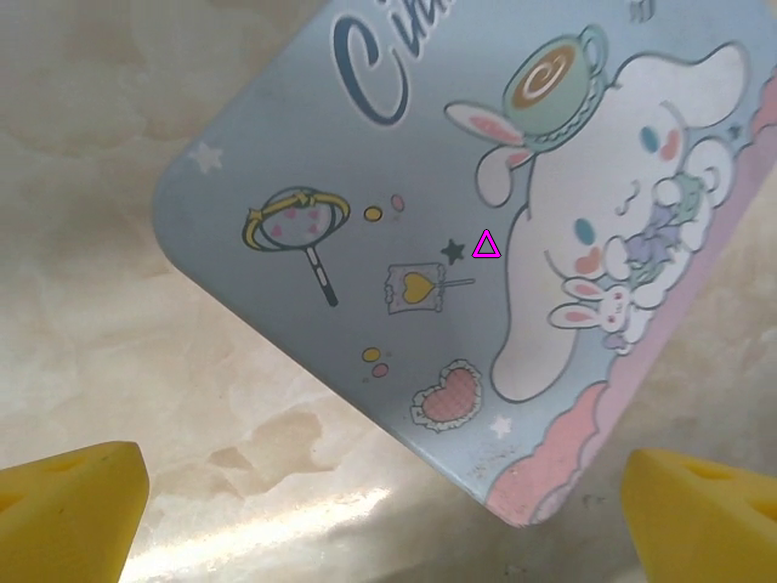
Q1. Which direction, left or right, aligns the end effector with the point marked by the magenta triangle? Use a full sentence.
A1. Measured against the claw, the point marked by the magenta triangle lies right.

